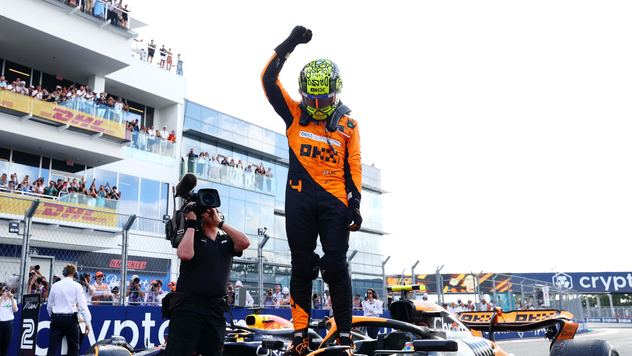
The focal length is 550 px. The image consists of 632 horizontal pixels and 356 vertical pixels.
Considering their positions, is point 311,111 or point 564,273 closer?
point 311,111

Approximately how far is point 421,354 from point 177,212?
6.93 ft

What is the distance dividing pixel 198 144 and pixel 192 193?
2930 cm

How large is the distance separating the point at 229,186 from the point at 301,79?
86.0 ft

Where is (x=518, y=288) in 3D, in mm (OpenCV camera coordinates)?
(14892, 8098, 40438)

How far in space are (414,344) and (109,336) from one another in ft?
23.9

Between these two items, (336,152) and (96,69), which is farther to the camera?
(96,69)

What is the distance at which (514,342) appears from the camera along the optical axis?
20.3m

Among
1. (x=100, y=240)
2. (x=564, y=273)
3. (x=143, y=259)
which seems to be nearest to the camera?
(x=143, y=259)

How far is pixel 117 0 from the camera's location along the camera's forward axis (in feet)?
84.1

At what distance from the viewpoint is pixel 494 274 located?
65.2 feet

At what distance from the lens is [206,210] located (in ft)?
12.8

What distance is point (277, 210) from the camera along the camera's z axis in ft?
121

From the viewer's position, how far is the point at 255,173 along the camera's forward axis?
30.7 meters

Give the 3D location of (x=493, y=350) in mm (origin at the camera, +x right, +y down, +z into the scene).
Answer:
(1750, 1698, 5434)

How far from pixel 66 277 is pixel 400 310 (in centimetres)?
574

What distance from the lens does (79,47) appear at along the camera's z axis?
23672 mm

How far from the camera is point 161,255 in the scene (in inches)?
553

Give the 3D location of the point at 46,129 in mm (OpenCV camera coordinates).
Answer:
(-11022, -1985, 22562)

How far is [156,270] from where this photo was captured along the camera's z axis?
12.1 meters

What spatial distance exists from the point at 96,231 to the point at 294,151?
17.2 m

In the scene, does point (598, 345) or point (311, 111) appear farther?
point (598, 345)

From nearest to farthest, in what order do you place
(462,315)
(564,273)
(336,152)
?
(336,152), (462,315), (564,273)
